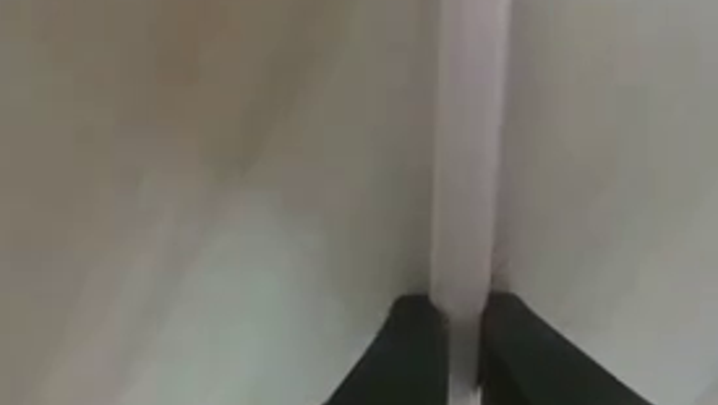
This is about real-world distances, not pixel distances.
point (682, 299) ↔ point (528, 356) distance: 1.3 in
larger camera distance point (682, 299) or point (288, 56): point (682, 299)
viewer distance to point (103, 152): 3.5 in
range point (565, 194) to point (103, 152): 2.0 in
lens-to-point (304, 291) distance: 4.0 in
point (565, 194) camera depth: 3.8 in
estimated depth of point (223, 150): 3.5 in
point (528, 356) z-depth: 3.4 in
